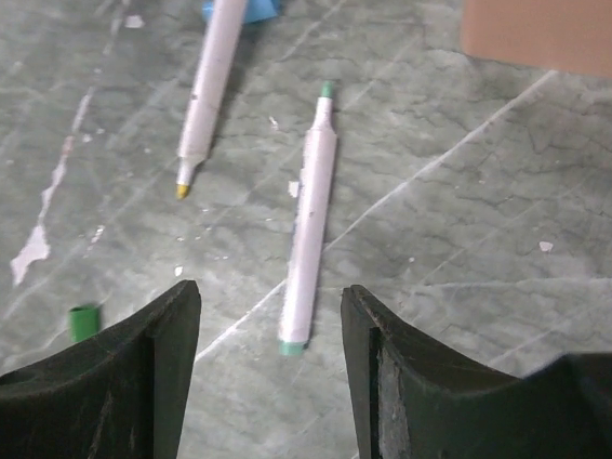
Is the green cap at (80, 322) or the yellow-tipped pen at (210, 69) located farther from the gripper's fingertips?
green cap

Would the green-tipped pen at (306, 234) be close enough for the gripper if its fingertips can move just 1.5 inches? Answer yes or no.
no

